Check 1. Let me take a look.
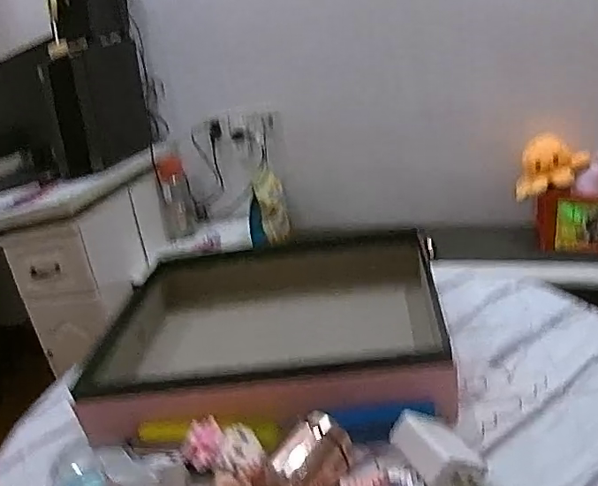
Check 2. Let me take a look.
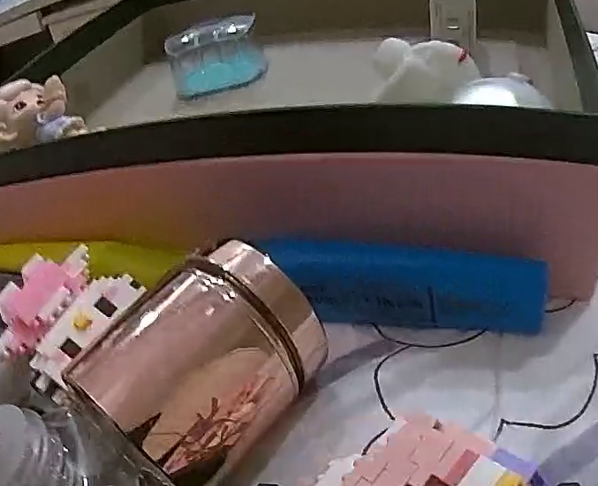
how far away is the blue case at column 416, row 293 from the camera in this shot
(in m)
0.14 meters

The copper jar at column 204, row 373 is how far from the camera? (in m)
0.11 meters

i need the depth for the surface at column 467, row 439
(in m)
0.09 meters

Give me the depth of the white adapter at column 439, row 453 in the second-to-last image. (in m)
0.28 meters

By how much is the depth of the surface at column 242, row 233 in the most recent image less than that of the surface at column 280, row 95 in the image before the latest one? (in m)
1.44 meters

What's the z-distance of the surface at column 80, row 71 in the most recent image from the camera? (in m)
0.32 meters

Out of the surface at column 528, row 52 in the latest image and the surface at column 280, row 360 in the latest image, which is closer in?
the surface at column 280, row 360 in the latest image

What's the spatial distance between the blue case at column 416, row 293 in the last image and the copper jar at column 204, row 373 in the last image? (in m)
0.06 meters

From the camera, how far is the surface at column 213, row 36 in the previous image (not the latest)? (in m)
1.59 meters

